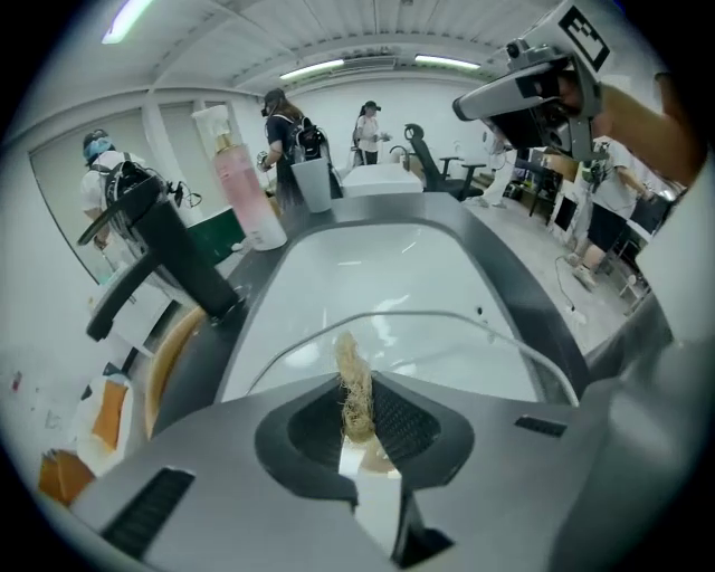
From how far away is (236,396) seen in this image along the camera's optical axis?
0.438 ft

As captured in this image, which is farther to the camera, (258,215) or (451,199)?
(451,199)

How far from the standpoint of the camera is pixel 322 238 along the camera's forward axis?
0.33m

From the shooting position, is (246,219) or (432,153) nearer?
(246,219)

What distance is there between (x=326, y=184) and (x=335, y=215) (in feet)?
0.25

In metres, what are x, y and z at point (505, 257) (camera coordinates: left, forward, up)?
(-0.220, 0.202, 0.047)

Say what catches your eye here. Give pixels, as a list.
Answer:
- straw-coloured fibre scrubber (356, 385)

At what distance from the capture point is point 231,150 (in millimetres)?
173

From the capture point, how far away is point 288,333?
0.20m

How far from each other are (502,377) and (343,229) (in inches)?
13.62

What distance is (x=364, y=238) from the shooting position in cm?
31.6

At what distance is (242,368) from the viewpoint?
15.4 centimetres

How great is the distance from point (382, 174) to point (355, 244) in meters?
1.71

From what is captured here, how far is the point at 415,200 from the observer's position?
0.38 m

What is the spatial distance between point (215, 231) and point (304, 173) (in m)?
2.24

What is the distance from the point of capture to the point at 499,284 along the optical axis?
0.17 metres

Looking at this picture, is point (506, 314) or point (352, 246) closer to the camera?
point (506, 314)

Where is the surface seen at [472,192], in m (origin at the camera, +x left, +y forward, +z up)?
(-1.180, 1.408, 0.992)
